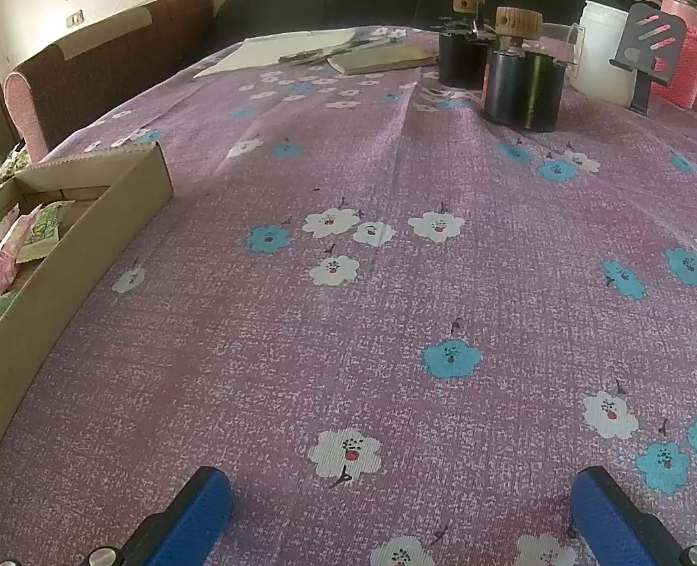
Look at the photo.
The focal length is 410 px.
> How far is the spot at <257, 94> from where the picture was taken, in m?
0.375m, roughly.
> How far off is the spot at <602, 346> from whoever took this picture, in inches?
Roughly 5.1in.
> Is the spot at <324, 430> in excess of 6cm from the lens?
yes
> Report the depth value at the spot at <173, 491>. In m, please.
Close to 0.109m.
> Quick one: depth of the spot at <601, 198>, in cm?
Roughly 19.6cm from the viewpoint.
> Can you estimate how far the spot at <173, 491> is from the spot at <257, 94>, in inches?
Straight line: 14.5in.
